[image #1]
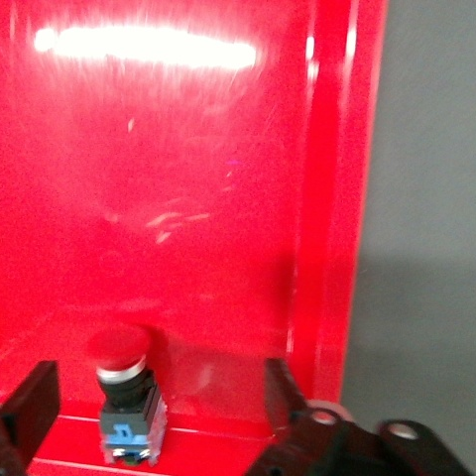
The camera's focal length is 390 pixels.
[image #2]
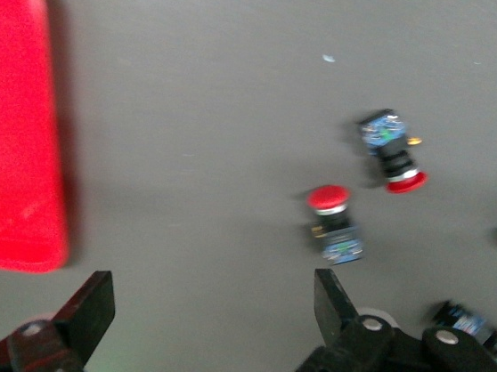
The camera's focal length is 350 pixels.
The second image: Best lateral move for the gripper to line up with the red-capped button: right.
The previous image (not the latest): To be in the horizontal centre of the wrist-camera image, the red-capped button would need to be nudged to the right.
